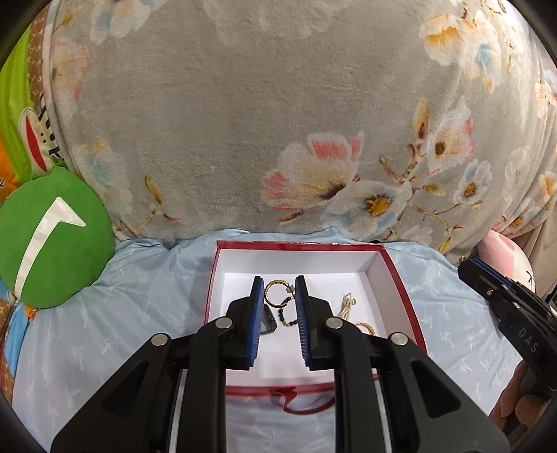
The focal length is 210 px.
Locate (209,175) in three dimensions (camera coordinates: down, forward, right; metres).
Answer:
(-0.092, 0.364, -0.125)

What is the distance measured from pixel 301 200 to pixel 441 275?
1.549 ft

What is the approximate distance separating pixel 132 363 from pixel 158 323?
0.34m

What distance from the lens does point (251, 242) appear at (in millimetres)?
378

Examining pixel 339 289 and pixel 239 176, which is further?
pixel 339 289

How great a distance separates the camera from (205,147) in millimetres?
324

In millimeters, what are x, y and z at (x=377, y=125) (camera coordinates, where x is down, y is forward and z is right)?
(-171, 310, 170)

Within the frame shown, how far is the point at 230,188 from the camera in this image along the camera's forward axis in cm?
39.3

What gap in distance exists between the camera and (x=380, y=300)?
386 millimetres

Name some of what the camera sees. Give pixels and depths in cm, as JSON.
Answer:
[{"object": "red-rimmed box", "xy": [396, 280], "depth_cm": 34.8}, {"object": "floral blanket", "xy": [243, 122], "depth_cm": 29.9}]

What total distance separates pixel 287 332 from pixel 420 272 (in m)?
0.38

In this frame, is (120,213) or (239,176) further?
(120,213)

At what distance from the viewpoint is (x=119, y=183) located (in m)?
0.34

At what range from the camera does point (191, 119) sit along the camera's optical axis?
0.29 metres

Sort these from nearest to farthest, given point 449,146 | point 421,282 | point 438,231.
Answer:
point 449,146, point 421,282, point 438,231

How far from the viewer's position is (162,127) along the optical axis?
285 mm

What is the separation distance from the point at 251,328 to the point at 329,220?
0.43 meters

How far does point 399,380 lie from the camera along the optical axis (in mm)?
45
